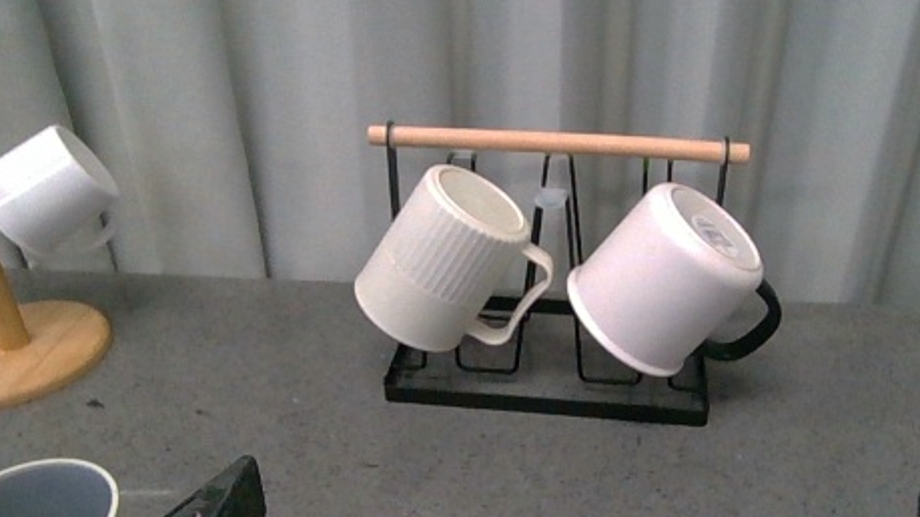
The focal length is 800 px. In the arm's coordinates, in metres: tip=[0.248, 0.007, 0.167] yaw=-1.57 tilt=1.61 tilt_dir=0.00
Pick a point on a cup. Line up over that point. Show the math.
Cup: at (425, 283)
Where the gripper would land: below the image
Error right in the image ~ -0.065 m
Error up in the image ~ 0.359 m
Image right, in the arm's axes = (cos(yaw), sin(yaw)) = (cos(-1.57), sin(-1.57)) = (0.001, -1.000)
Image up, in the arm's axes = (-sin(yaw), cos(yaw)) = (1.000, 0.001)
Move = error right * image right + error up * image up = -0.065 * (0.001, -1.000) + 0.359 * (1.000, 0.001) = (0.359, 0.065) m
Goal = tip + move = (0.248, 0.007) + (0.359, 0.065) = (0.607, 0.072) m
Length of the move = sqrt(0.359**2 + 0.065**2) = 0.365 m
Lined up before moving (within 0.02 m)? 0.365 >= 0.02, so no
